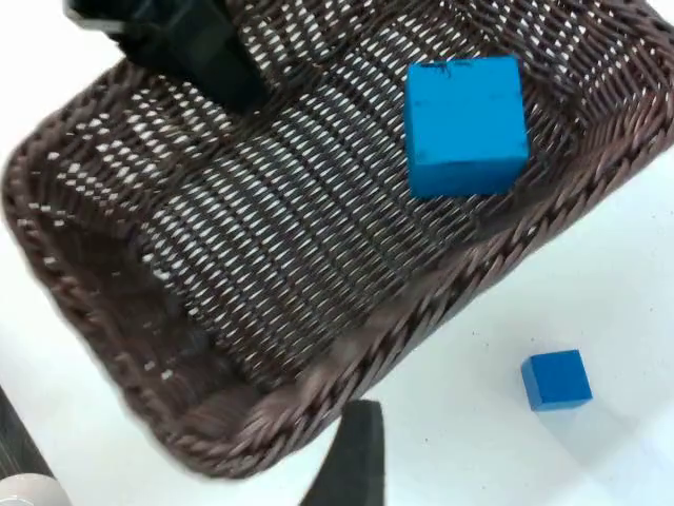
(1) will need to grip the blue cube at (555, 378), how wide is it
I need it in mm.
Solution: I'd estimate 34 mm.
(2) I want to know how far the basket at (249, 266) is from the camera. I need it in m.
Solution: 0.417 m.
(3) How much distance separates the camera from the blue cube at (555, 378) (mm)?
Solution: It's about 371 mm away.
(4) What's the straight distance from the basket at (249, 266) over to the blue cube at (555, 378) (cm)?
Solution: Roughly 19.9 cm.
